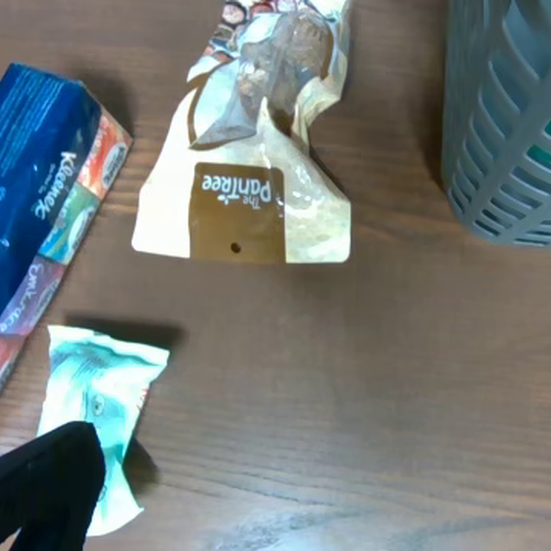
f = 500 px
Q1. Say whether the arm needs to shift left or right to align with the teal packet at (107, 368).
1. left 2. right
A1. 1. left

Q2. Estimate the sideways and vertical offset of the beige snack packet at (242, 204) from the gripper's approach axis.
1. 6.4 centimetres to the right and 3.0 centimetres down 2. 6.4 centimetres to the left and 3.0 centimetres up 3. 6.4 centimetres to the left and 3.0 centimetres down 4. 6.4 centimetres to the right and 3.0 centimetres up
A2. 3. 6.4 centimetres to the left and 3.0 centimetres down

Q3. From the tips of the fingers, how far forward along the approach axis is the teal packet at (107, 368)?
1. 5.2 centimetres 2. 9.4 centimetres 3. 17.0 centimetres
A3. 3. 17.0 centimetres

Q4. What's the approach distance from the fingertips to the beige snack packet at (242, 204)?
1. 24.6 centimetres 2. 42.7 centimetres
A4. 1. 24.6 centimetres

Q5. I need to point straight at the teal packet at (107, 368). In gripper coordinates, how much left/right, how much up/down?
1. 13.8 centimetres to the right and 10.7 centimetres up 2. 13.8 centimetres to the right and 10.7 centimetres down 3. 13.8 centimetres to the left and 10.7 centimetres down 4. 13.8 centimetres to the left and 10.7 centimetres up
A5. 3. 13.8 centimetres to the left and 10.7 centimetres down

